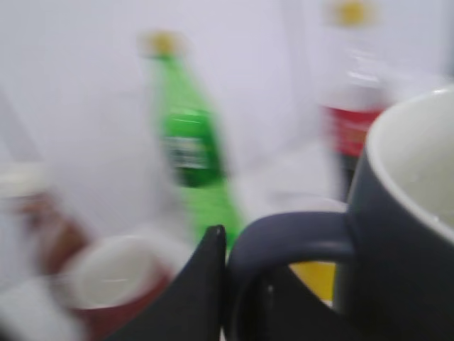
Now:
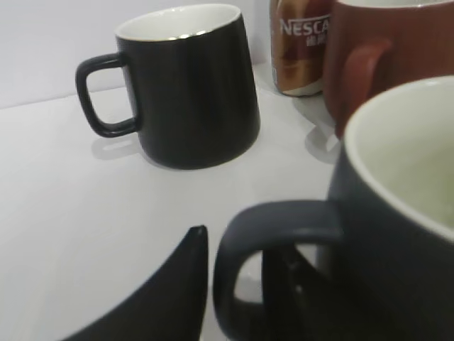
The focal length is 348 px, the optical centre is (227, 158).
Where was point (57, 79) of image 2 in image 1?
out of view
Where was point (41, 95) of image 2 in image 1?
out of view
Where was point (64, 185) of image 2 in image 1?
out of view
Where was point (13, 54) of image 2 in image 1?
out of view
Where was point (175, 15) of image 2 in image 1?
out of view
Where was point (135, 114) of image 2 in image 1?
out of view
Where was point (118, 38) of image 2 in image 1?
out of view
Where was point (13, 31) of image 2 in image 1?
out of view
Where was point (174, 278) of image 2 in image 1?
on the gripper
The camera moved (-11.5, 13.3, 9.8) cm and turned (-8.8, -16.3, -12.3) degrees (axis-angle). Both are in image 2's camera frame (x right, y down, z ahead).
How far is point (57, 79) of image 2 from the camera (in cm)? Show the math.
Match in image 1: out of view, so can't triangulate
Depth by eye ≈ 36.4 cm
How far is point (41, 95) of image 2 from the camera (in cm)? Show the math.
Match in image 1: out of view, so can't triangulate
Depth by eye ≈ 36.9 cm
